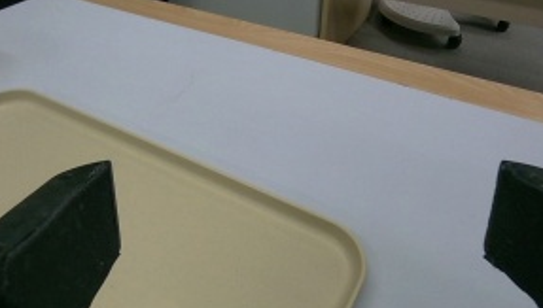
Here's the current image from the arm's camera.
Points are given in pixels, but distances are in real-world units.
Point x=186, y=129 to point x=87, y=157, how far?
8.3 centimetres
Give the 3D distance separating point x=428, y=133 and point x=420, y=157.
3.6 centimetres
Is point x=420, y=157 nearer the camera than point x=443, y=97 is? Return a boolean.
True
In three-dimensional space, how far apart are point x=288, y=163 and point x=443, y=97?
18.2 centimetres
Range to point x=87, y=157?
32.6 centimetres
